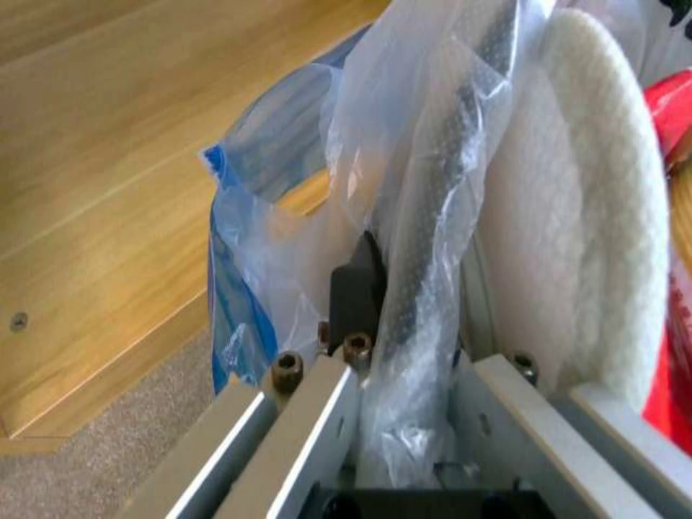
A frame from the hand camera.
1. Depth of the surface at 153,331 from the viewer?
About 13.1 inches
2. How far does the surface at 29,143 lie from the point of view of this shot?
About 14.3 inches
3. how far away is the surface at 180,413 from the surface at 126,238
About 6.1 inches
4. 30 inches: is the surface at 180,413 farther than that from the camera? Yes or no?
No
